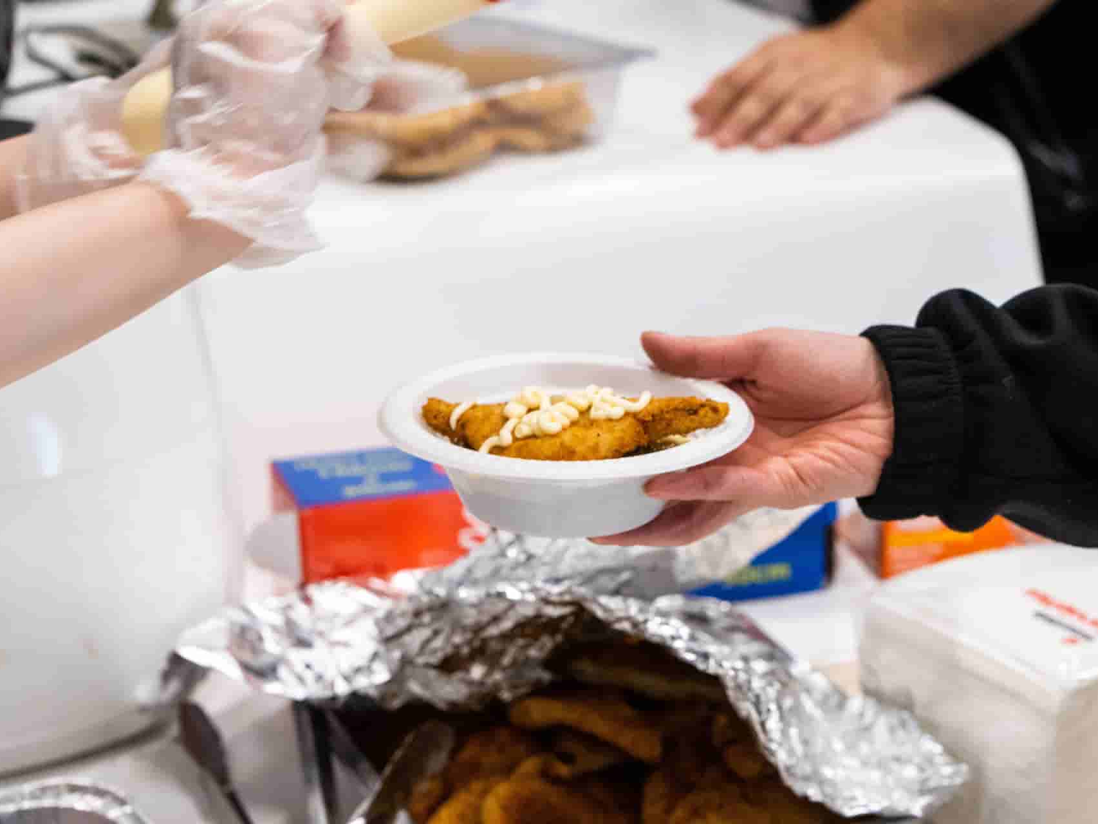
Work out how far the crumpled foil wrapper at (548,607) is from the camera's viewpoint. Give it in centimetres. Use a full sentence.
From the lens, the crumpled foil wrapper at (548,607) is about 93.3 cm away.
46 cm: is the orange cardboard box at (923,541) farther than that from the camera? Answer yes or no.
Yes
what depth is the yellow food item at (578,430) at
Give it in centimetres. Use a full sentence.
From where the picture was taken, the yellow food item at (578,430) is about 82.3 cm away.
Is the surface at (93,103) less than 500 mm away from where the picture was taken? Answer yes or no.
No
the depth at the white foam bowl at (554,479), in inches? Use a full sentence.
The camera is separated from the white foam bowl at (554,479) by 30.9 in.
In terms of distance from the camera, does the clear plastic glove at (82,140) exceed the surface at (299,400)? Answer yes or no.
No
